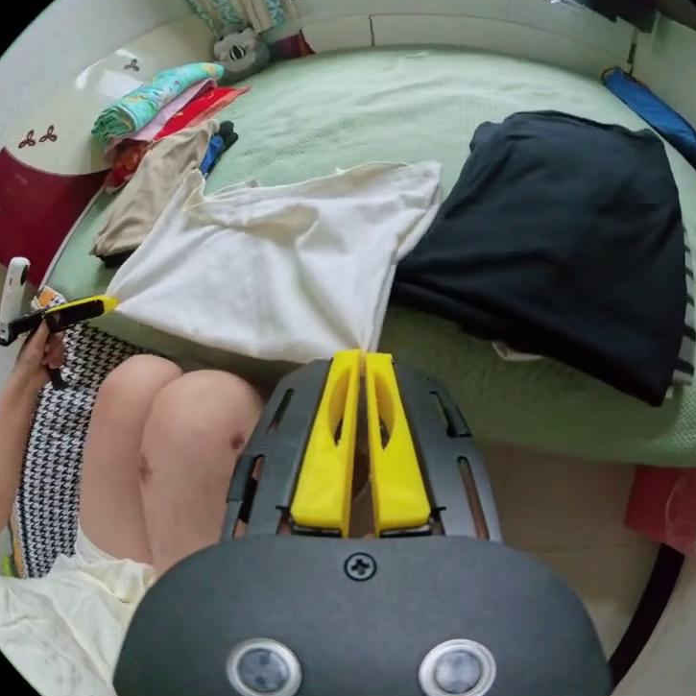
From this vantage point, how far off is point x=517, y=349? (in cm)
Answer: 19.9 cm
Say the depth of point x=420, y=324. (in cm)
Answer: 25.8 cm
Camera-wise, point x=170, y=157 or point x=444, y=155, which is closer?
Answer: point x=444, y=155
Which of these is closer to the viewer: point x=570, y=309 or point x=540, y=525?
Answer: point x=570, y=309
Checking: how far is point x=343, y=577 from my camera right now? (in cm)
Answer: 4.1 cm
